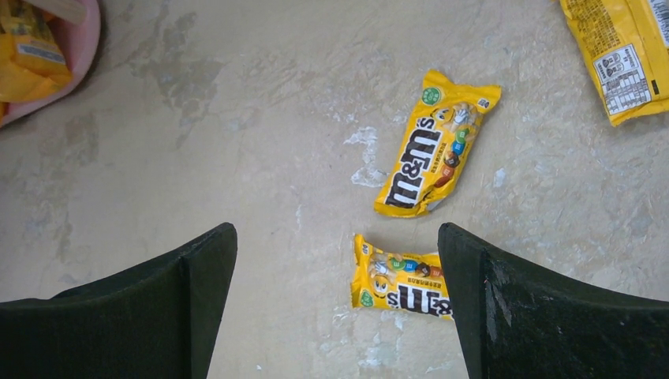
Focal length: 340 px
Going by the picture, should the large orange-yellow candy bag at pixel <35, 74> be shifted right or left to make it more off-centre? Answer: Left
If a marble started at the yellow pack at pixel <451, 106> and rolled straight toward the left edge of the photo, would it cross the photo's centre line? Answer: Yes
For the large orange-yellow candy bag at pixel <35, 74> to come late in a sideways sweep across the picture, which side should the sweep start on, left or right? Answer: Right
